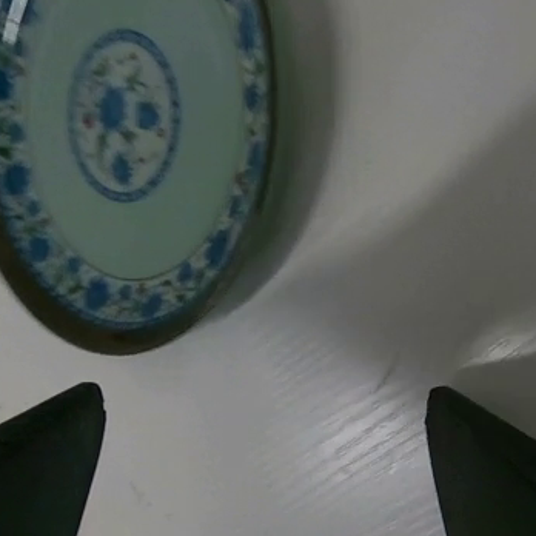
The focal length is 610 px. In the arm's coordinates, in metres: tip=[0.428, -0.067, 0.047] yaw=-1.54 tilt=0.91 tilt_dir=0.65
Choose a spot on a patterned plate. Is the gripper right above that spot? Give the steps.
Patterned plate: pixel (116, 79)
Where the gripper would land: (323, 376)
Error right in the picture ~ -0.075 m
Error up in the picture ~ 0.088 m
Picture right, in the arm's axes = (cos(yaw), sin(yaw)) = (cos(-1.54), sin(-1.54)) = (0.031, -1.000)
Picture up, in the arm's axes = (-sin(yaw), cos(yaw)) = (1.000, 0.031)
Move = error right * picture right + error up * picture up = -0.075 * (0.031, -1.000) + 0.088 * (1.000, 0.031) = (0.086, 0.078) m
New position = tip + move = (0.428, -0.067) + (0.086, 0.078) = (0.514, 0.011) m
Length of the move = sqrt(0.086**2 + 0.078**2) = 0.116 m
Lined up (within 0.02 m)? 0.116 >= 0.02, so no
